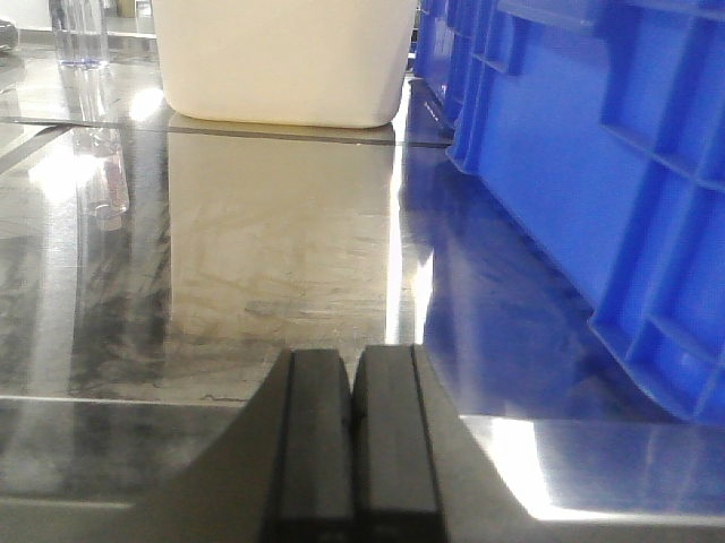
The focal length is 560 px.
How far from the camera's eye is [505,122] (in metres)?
0.365

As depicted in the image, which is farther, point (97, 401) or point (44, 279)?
point (44, 279)

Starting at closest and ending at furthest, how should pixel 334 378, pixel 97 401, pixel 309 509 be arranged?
1. pixel 309 509
2. pixel 334 378
3. pixel 97 401

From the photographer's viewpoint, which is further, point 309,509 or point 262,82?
point 262,82

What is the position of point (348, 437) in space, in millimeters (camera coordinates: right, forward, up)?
(0, 86, -29)

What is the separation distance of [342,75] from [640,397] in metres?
0.367

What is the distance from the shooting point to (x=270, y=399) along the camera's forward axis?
0.094 meters

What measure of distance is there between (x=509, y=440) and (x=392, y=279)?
0.143 m

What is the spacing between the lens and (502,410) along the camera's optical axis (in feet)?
0.701

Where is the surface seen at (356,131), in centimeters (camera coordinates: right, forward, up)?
(0.6, 52.7, 10.9)

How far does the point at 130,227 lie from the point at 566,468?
26.0 cm

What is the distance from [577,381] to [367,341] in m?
0.088

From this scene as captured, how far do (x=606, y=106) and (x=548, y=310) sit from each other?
0.099 meters

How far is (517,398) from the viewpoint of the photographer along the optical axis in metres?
0.219

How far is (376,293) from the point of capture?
28.3 cm

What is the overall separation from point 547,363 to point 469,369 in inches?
1.40

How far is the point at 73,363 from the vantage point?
0.716ft

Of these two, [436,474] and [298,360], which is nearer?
[436,474]

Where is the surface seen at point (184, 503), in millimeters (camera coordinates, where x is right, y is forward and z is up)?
(-20, 67, -31)

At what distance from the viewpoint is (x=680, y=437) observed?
0.191 metres

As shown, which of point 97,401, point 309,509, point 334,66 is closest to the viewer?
point 309,509

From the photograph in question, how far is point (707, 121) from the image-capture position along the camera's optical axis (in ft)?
0.638

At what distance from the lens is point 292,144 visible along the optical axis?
1.585ft
